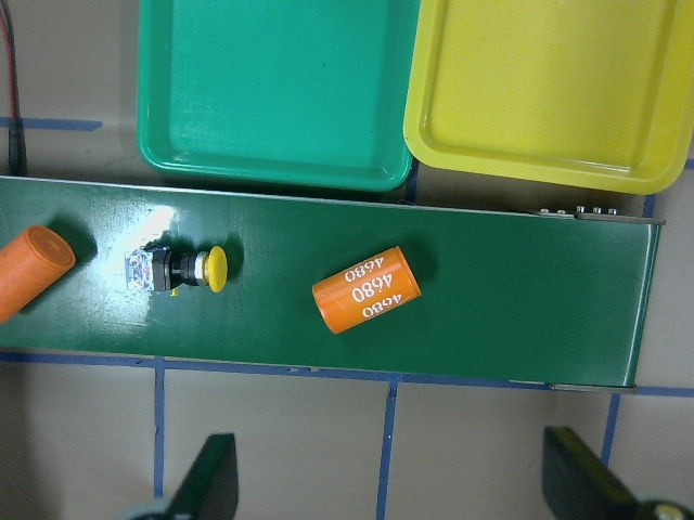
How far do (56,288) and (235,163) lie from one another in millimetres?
190

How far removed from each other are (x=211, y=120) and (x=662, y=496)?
0.620 m

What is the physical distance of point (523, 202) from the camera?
496 mm

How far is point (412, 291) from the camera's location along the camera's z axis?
16.07 inches

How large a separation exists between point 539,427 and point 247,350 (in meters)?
0.321

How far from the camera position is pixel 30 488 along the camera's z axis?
0.546m

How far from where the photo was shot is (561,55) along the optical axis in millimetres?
469

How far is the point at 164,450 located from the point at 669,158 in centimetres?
57.9

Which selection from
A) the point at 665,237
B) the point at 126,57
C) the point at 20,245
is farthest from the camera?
the point at 665,237

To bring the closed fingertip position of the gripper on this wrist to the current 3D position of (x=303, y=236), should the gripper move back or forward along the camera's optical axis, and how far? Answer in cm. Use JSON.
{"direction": "forward", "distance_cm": 26.9}

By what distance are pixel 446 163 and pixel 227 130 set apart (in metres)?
0.208

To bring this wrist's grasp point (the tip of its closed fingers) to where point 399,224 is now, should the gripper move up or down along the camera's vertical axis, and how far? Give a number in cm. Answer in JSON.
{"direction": "up", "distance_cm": 8.8}

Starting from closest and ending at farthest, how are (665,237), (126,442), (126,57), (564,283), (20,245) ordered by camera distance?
(20,245) → (564,283) → (126,57) → (665,237) → (126,442)

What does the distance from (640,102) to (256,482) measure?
54.7 centimetres

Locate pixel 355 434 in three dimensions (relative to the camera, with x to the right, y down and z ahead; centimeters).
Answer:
(0.6, 18.6, 53.5)

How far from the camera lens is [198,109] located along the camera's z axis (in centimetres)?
47.4

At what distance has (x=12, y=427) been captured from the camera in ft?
1.744

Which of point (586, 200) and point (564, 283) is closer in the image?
point (564, 283)

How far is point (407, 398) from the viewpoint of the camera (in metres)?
0.528

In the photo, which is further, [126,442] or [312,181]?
[126,442]

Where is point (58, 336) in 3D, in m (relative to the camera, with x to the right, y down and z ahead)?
(-0.255, 0.067, 0.441)

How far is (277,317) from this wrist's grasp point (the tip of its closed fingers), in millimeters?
290

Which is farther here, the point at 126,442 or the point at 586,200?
the point at 126,442

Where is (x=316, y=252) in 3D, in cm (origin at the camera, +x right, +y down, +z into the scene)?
(-2.8, -0.6, 43.1)

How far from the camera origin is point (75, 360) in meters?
0.518

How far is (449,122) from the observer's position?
0.479 meters

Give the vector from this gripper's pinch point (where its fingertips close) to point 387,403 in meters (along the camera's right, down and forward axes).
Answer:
(0.028, 0.093, 0.369)
